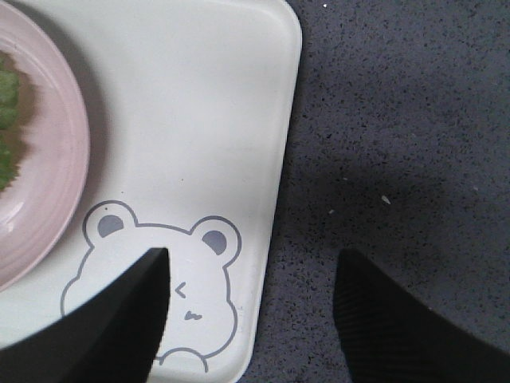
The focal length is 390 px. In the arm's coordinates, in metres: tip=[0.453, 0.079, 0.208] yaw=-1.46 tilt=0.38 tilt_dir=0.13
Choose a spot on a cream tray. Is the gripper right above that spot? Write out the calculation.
Cream tray: at (200, 120)
Going straight down, the gripper lands at: (252, 224)
Gap right in the picture ≈ -0.037 m
Gap up in the picture ≈ 0.071 m
Picture right, in the arm's axes = (cos(yaw), sin(yaw)) = (cos(-1.46), sin(-1.46)) = (0.111, -0.994)
Picture up, in the arm's axes = (-sin(yaw), cos(yaw)) = (0.994, 0.111)
Move = gap right * picture right + gap up * picture up = -0.037 * (0.111, -0.994) + 0.071 * (0.994, 0.111) = (0.066, 0.045) m
New position = tip + move = (0.453, 0.079) + (0.066, 0.045) = (0.519, 0.124) m
Distance to move = sqrt(0.066^2 + 0.045^2) = 0.080 m
Lined up (within 0.02 m)? 0.080 >= 0.02, so no
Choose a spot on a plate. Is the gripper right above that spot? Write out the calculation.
Plate: at (48, 159)
Going straight down, the gripper lands at: (252, 224)
Gap right in the picture ≈ -0.134 m
Gap up in the picture ≈ 0.040 m
Picture right, in the arm's axes = (cos(yaw), sin(yaw)) = (cos(-1.46), sin(-1.46)) = (0.111, -0.994)
Picture up, in the arm's axes = (-sin(yaw), cos(yaw)) = (0.994, 0.111)
Move = gap right * picture right + gap up * picture up = -0.134 * (0.111, -0.994) + 0.040 * (0.994, 0.111) = (0.025, 0.138) m
New position = tip + move = (0.453, 0.079) + (0.025, 0.138) = (0.478, 0.217) m
Distance to move = sqrt(0.025^2 + 0.138^2) = 0.140 m
Lined up (within 0.02 m)? 0.140 >= 0.02, so no
